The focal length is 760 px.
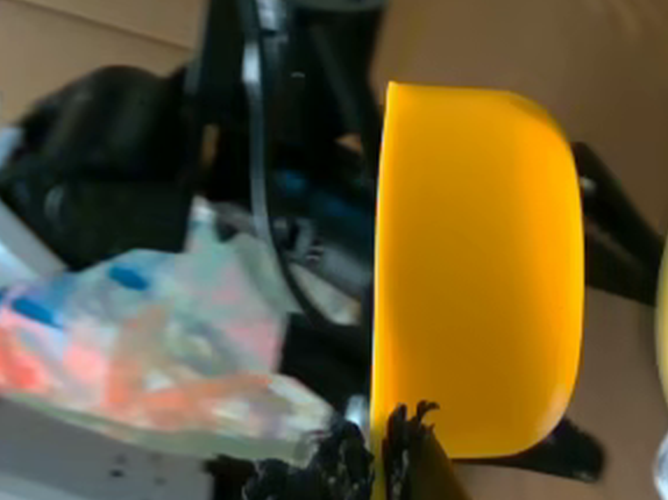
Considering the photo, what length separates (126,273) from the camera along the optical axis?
1125 mm

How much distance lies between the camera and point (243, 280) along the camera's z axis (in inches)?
44.84

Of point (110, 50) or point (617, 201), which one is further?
point (110, 50)

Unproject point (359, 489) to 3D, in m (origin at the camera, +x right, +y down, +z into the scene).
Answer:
(0.003, 0.025, 0.081)

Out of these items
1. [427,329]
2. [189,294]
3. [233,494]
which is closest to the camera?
[427,329]

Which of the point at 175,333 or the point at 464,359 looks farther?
the point at 175,333

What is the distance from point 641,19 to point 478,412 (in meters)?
0.388

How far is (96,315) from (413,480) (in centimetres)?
114.3

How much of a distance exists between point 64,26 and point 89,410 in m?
0.628

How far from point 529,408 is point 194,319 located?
109.1 centimetres

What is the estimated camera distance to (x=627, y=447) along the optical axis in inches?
13.89

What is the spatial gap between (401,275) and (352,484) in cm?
3.3

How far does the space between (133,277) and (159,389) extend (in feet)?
0.683

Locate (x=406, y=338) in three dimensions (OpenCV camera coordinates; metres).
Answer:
(0.010, 0.012, 0.105)

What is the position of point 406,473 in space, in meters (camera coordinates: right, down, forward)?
(0.007, 0.023, 0.078)

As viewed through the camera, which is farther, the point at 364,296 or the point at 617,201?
the point at 364,296

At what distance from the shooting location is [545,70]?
53.3 cm

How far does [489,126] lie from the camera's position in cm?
11.2

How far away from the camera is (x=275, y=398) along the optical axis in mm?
1244

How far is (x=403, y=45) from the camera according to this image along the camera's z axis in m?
0.931

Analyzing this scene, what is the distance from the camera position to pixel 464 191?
0.355ft

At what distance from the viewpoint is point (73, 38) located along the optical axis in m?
0.912

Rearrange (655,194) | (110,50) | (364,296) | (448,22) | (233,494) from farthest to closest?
(110,50)
(448,22)
(233,494)
(655,194)
(364,296)
